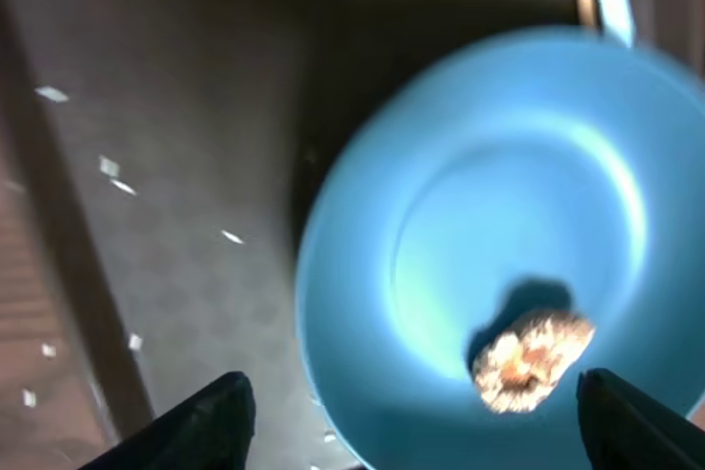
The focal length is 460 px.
Give the horizontal offset in the image from the fingertips to the large blue plate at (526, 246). No need to be exact.
2 inches to the right
Would the large blue plate remain out ahead of the end effector after it moves 3.6 inches forward?
Yes
